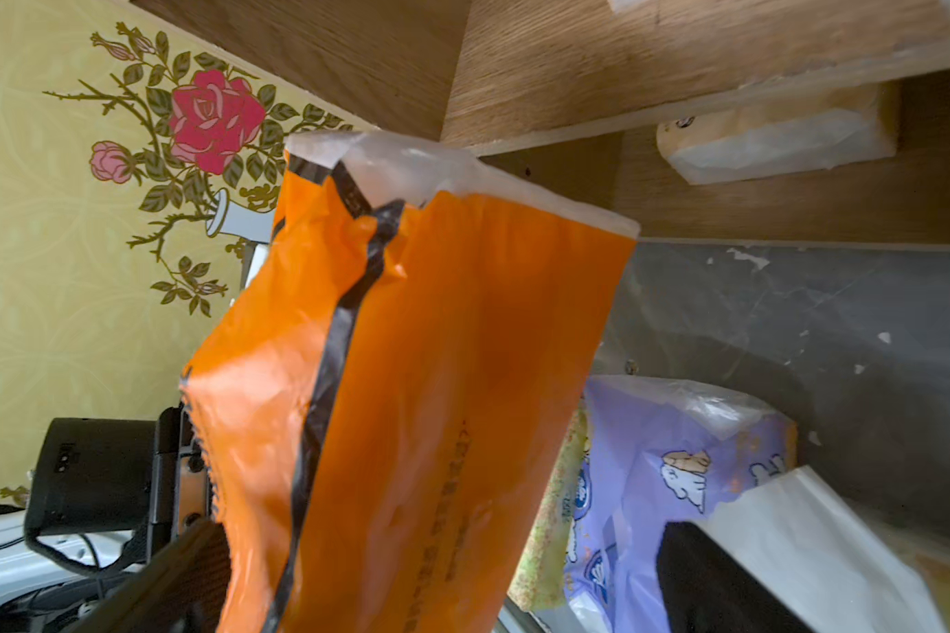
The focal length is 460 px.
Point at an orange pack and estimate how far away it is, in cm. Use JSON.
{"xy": [387, 375], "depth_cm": 8.5}
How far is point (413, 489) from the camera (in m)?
0.10
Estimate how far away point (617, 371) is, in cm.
32.6
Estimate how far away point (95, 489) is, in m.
0.24
